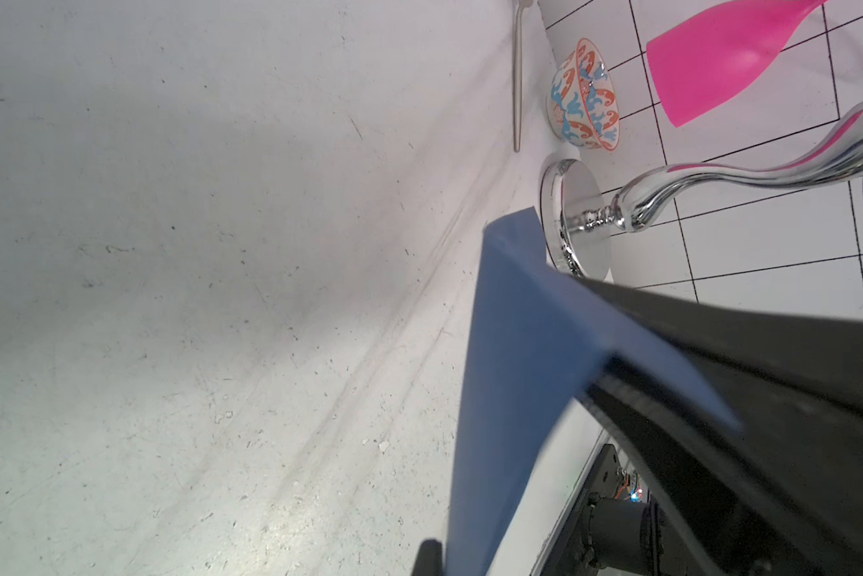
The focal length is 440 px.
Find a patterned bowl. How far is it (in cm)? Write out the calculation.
Location: (582, 93)
Edges: (583, 146), (586, 39)
Apparent size = √((586 − 583)² + (146 − 39)²) = 107 px
Physical size ≈ 11.7 cm
Depth = focal length × physical size / apparent size = 440 × 11.7 / 107 = 48.1 cm
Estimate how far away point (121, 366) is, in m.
0.18
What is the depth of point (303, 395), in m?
0.25
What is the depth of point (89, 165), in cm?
18.4
